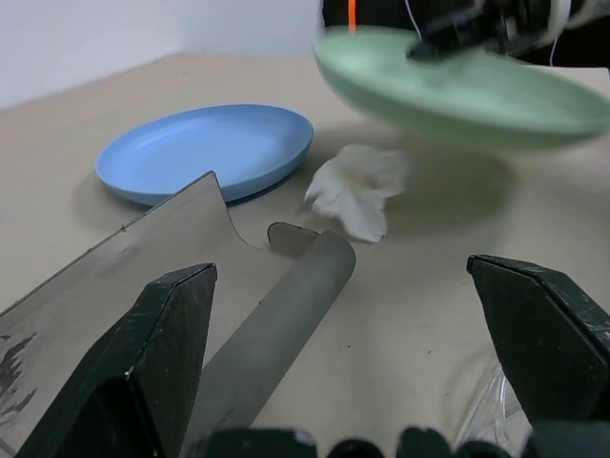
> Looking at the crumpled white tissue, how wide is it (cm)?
Approx. 5.2cm
